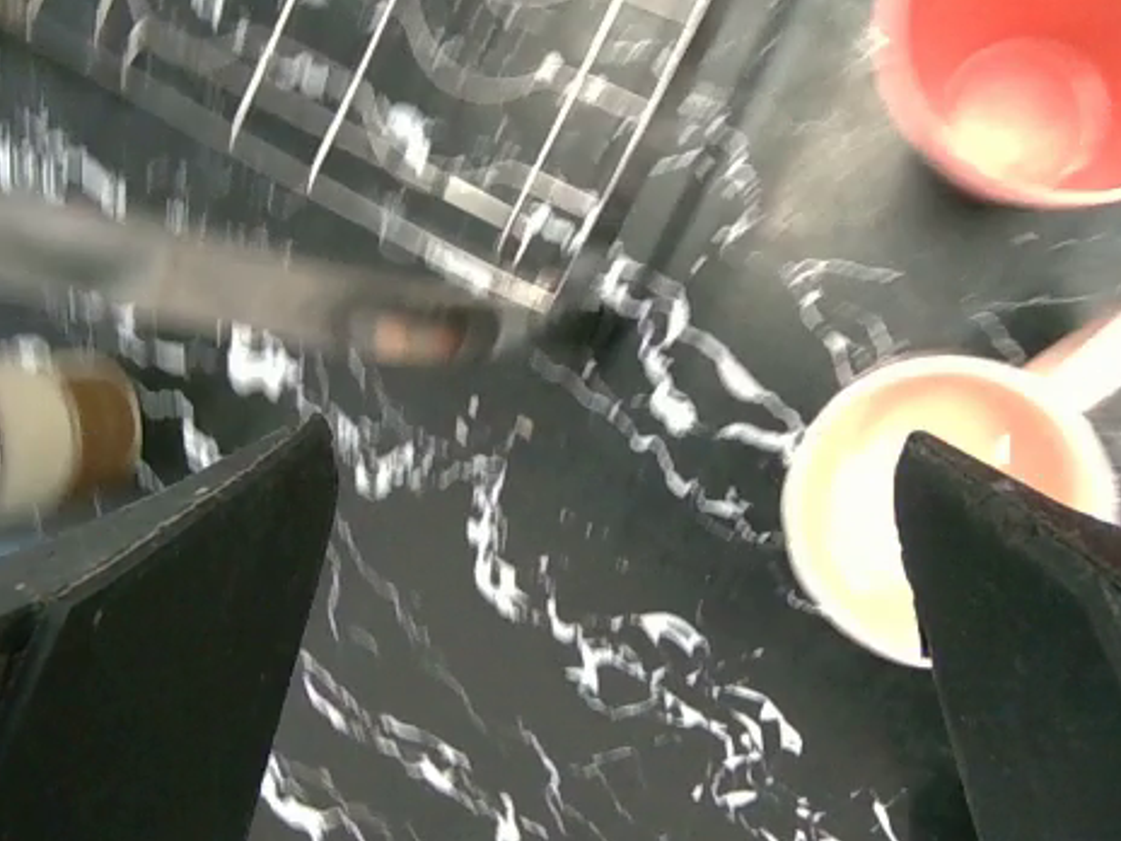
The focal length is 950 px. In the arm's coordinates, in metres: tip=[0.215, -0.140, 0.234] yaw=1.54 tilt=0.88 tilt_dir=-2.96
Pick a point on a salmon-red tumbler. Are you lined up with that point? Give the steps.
Salmon-red tumbler: at (1098, 15)
Going straight down, the gripper lands at: (764, 368)
Error right in the image ≈ 0.109 m
Error up in the image ≈ 0.113 m
Image right, in the arm's axes = (cos(yaw), sin(yaw)) = (cos(1.54), sin(1.54)) = (0.031, 1.000)
Image up, in the arm's axes = (-sin(yaw), cos(yaw)) = (-1.000, 0.031)
Move = error right · image right + error up · image up = 0.109 · (0.031, 1.000) + 0.113 · (-1.000, 0.031) = (-0.110, 0.113) m
New position = tip + move = (0.215, -0.140) + (-0.110, 0.113) = (0.105, -0.027) m
Length of the move = √((-0.110)² + 0.113²) = 0.158 m
Lined up (within 0.02 m)? 0.158 ≥ 0.02, so no
